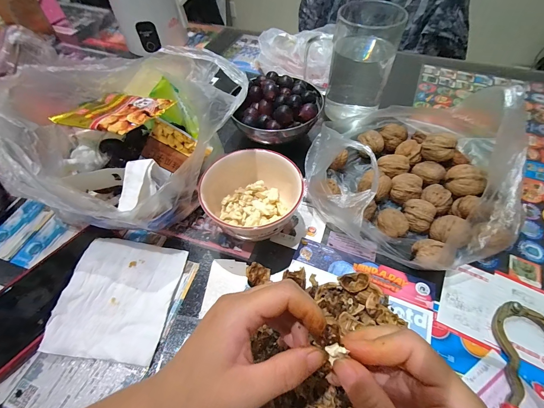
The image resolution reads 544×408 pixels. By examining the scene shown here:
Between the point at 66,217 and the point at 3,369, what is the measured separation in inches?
6.12

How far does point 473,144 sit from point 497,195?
7.7cm

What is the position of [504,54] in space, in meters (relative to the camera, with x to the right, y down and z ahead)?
(1.314, -0.842, 1.581)

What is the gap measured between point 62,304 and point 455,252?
409mm

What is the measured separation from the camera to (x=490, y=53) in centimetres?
160.0

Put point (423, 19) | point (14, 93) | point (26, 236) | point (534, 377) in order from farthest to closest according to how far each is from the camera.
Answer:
point (423, 19)
point (26, 236)
point (14, 93)
point (534, 377)

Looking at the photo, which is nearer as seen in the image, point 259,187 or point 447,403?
point 447,403

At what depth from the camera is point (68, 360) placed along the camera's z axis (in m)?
0.263

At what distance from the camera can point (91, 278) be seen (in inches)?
11.57

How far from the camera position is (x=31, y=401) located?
0.246 metres

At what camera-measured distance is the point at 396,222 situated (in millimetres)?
313

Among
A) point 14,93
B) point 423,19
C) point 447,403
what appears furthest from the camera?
point 423,19

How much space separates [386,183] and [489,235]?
4.64 inches

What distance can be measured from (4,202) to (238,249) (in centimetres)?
33.2

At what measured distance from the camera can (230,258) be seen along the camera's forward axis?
0.326 meters

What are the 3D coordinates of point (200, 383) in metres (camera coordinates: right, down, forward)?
(-0.037, 0.094, 0.144)

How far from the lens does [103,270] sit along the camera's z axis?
302 millimetres

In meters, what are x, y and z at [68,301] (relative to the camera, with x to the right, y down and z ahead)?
(-0.210, 0.100, 0.281)

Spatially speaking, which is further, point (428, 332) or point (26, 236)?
point (26, 236)

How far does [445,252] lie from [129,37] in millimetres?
695

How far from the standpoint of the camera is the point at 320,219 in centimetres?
35.7

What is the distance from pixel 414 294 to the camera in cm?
29.7

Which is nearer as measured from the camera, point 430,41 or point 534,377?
point 534,377
